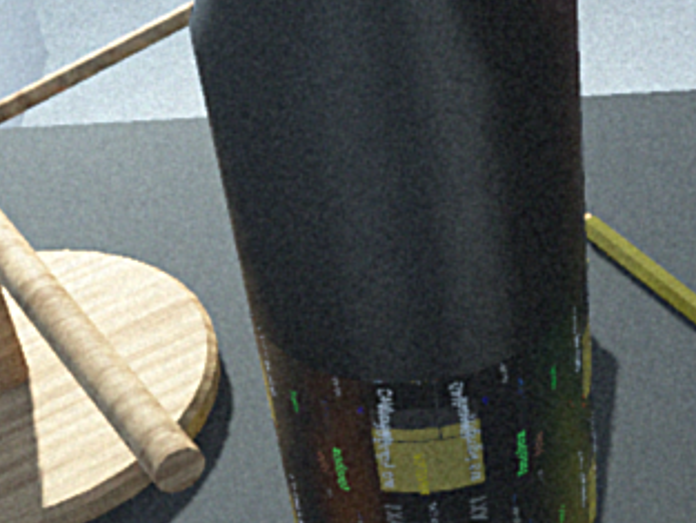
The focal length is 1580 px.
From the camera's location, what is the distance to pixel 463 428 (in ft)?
1.27

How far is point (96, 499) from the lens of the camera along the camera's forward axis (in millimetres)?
562

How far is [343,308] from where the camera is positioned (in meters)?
0.36

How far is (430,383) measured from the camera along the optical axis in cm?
37.6
